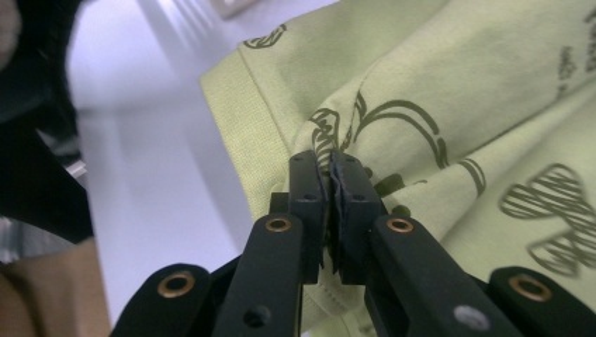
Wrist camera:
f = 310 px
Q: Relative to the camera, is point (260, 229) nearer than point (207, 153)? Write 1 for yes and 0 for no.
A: 1
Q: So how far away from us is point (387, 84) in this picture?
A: 14.4 cm
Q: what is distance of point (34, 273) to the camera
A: 29.7 cm
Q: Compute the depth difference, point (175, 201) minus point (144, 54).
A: -7.9 cm
